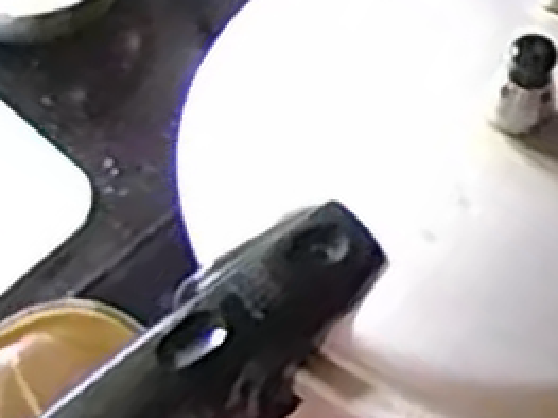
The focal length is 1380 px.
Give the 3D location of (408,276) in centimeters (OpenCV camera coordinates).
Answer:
(5.0, 2.7, 56.0)

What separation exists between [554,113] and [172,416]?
7.79 inches

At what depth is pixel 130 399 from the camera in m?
0.535

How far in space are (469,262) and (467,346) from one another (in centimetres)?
3.4

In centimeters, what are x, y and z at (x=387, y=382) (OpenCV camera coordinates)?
(4.1, 6.8, 55.8)

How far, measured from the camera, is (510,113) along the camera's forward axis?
0.584m

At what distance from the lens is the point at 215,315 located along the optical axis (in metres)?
0.544

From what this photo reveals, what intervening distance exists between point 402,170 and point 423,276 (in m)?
0.049

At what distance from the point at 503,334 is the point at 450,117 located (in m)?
0.097

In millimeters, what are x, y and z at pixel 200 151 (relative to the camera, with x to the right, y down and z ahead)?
(-35, -25, 607)

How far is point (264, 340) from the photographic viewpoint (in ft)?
1.802

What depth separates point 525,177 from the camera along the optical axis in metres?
0.579

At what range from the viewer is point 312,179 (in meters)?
0.583

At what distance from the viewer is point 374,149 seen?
1.935 feet

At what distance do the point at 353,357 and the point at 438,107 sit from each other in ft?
0.381

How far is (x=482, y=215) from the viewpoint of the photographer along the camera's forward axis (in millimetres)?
571

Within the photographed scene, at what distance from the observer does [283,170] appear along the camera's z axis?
588 mm
